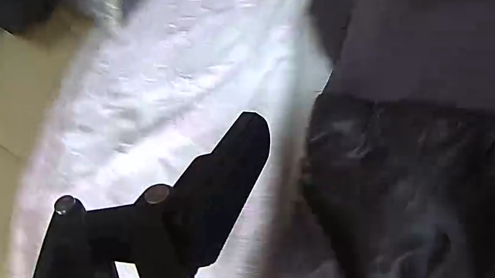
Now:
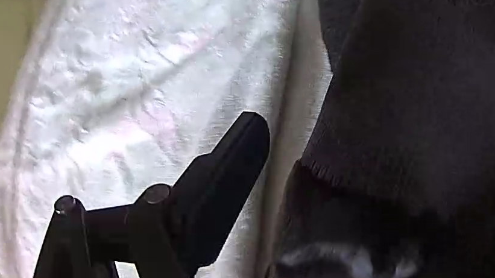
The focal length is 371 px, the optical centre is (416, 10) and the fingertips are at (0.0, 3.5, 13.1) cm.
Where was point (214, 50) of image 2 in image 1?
[241, 76]
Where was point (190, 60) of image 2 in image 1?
[222, 85]
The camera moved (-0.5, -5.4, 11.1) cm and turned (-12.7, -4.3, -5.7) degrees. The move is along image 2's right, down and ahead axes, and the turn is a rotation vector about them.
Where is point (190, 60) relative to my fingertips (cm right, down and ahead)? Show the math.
Match in image 1: (222, 85)
Lens distortion: significant, but it mostly cancels in the depth
Without the rotation = (222, 85) rotated by (12.7, 4.3, 5.7) degrees = (256, -17)
Shift in y = -17 - 60 = -77 px
Pixels from centre = -17 - 10 = -27 px
Depth = (focal length * move down - pixels from centre * move ahead) / shift = (371 * (-5.4) - (-27) * 11.1) / (-77) = (-2003.4 - (-299.7)) / (-77) = -1703.7 / (-77) = 22.1 cm
Right of the camera ≈ -15.6 cm
Down from the camera ≈ 3.4 cm
Offset = (right, down, depth) - fingertips = (-15.6, 3.4, 22.1) - (0.0, 3.5, 13.1) = (-15.6, -0.1, 9.0) cm
Would the fingertips close on that exact spot? no
